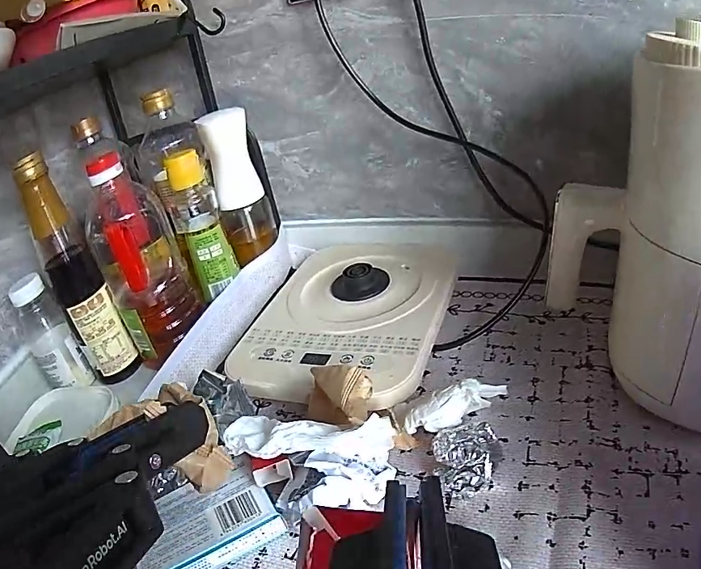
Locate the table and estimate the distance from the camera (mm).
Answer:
(567,495), 268 mm

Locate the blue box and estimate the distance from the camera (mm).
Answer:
[212, 529], 278 mm

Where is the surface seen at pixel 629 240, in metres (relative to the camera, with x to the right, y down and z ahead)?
(0.179, -0.034, 0.287)

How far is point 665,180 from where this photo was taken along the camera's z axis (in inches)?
9.12

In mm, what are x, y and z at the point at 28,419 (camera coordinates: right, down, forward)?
(-346, 125, 432)

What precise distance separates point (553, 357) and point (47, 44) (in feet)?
1.65

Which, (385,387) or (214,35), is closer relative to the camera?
(385,387)

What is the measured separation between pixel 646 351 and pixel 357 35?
377 mm

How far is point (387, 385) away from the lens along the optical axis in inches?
13.86

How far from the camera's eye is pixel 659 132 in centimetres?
22.5

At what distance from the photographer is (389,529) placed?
3.64 inches

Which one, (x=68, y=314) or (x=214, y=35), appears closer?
(x=68, y=314)

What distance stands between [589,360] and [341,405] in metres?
0.21

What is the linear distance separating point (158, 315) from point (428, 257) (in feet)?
0.89

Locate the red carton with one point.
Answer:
(344, 526)

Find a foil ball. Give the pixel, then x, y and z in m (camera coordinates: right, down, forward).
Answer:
(465, 451), at (0.068, 0.099, 0.280)

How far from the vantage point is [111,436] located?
6.24 inches

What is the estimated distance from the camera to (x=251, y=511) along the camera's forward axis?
0.29m

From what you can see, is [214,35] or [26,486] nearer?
[26,486]

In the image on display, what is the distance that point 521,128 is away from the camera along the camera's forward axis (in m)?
0.44

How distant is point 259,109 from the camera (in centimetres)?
52.3
